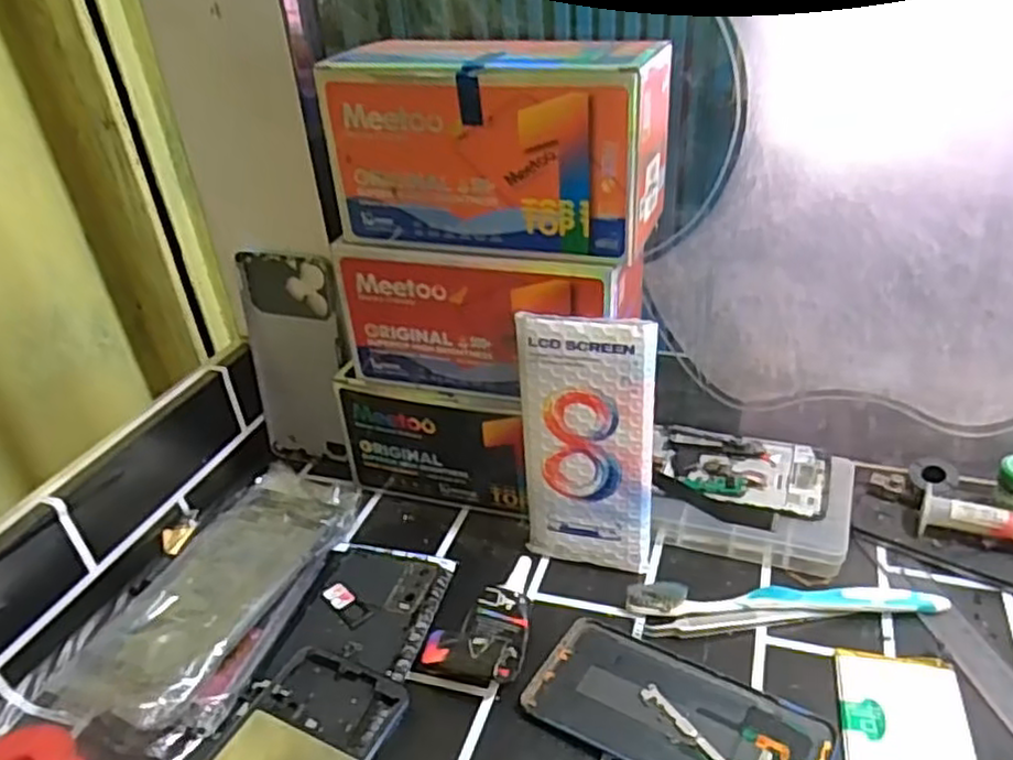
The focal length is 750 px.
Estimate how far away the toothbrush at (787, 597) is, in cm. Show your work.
Edges: (627, 599), (946, 599)
Physical span across the line of sight ≈ 19.3 cm
Span in pixels = 946 - 627 = 319 px
Depth = focal length * physical span / span in pixels = 750 * 19.3 / 319 = 45.4 cm
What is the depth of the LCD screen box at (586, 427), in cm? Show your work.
Edges: (587, 319), (579, 563)
Physical span across the line of sight ≈ 14.8 cm
Span in pixels = sqrt((587 - 579)^2 + (563 - 319)^2) = 244 px
Depth = focal length * physical span / span in pixels = 750 * 14.8 / 244 = 45.5 cm
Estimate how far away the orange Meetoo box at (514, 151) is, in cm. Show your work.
Edges: (328, 151), (667, 151)
Physical span across the line of sight ≈ 19.2 cm
Span in pixels = 667 - 328 = 339 px
Depth = focal length * physical span / span in pixels = 750 * 19.2 / 339 = 42.5 cm
